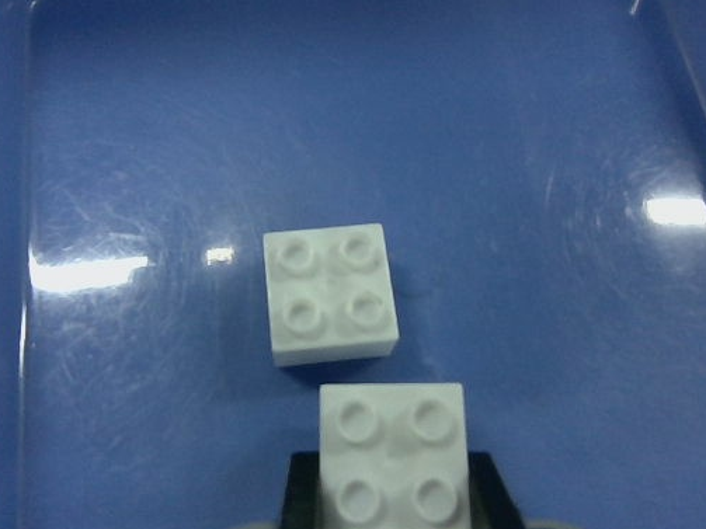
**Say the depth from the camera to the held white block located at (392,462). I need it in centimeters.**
14.1 cm

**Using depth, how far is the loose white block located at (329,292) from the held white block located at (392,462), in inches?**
1.8 in

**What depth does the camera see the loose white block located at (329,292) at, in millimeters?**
164 mm

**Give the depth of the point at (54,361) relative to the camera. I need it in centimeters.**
17.4 cm

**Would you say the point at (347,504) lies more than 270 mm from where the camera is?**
No

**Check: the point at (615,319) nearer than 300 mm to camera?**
Yes

